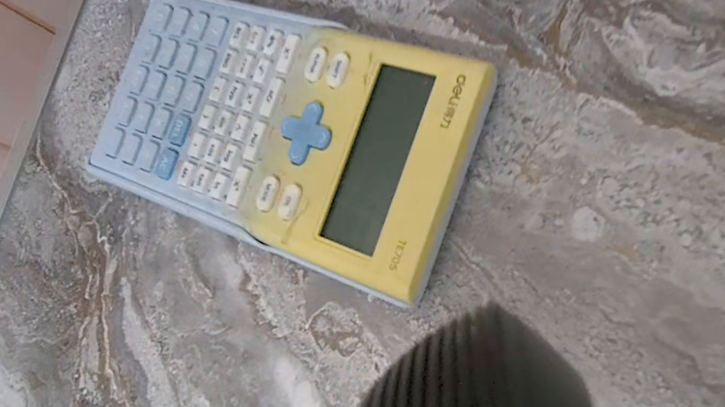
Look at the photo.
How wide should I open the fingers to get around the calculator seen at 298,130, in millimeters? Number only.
78
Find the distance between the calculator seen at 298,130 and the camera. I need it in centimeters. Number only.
22.5
